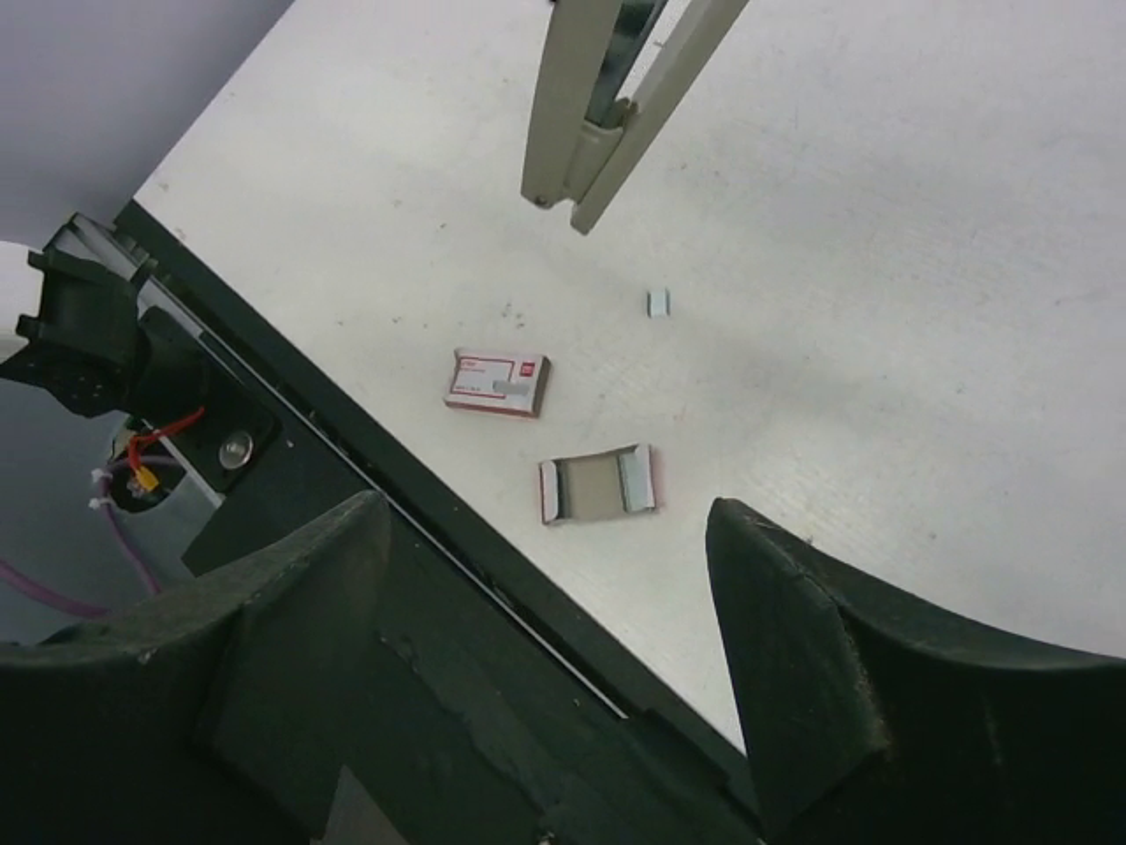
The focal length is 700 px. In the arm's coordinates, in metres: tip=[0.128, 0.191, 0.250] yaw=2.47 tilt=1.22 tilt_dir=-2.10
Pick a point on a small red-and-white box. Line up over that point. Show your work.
Small red-and-white box: pixel (498, 382)
Where the gripper would land: (714, 595)
Offset right in the image ≈ -0.127 m
Offset up in the image ≈ 0.136 m
Image right, in the arm's axes = (cos(yaw), sin(yaw)) = (cos(2.47), sin(2.47)) = (-0.783, 0.622)
Image up, in the arm's axes = (-sin(yaw), cos(yaw)) = (-0.622, -0.783)
Move = offset right × image right + offset up × image up = -0.127 × (-0.783, 0.622) + 0.136 × (-0.622, -0.783) = (0.015, -0.185) m
Target = tip + move = (0.128, 0.191) + (0.015, -0.185) = (0.143, 0.006) m
Distance to move = √(0.015² + (-0.185)²) = 0.186 m
Lined up to begin with (within 0.02 m)? 0.186 ≥ 0.02, so no
